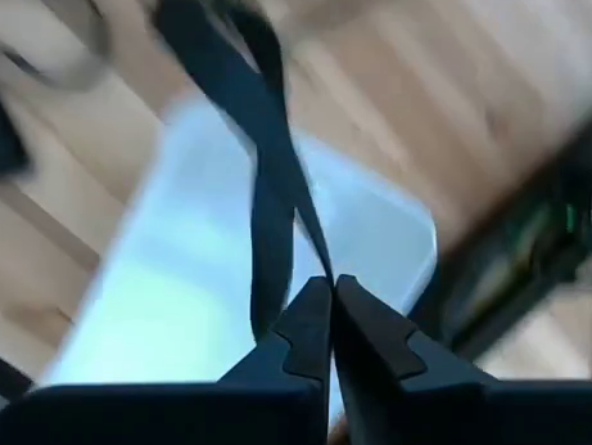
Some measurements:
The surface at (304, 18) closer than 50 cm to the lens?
Yes

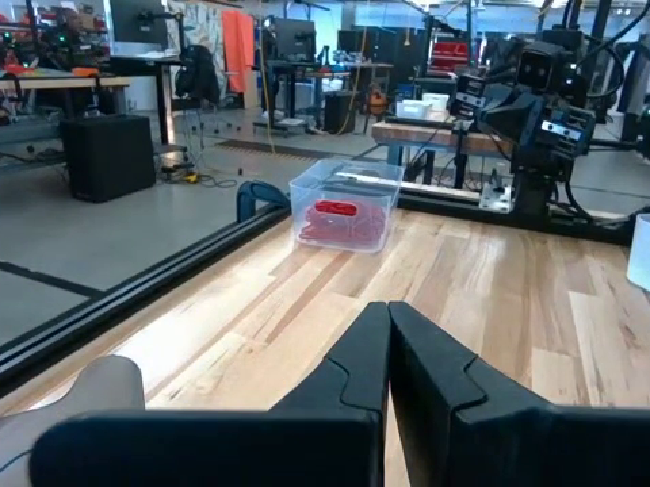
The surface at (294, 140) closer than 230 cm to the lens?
No

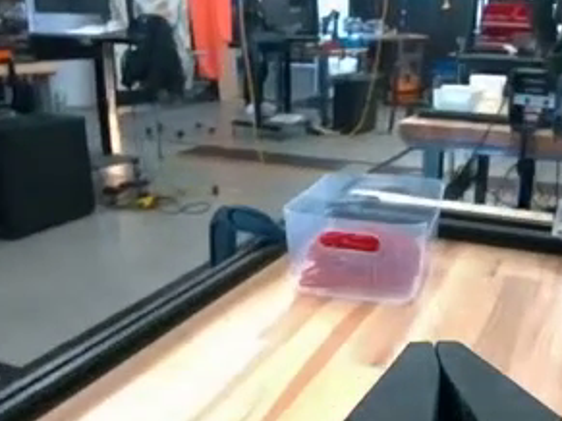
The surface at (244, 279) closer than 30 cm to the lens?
No

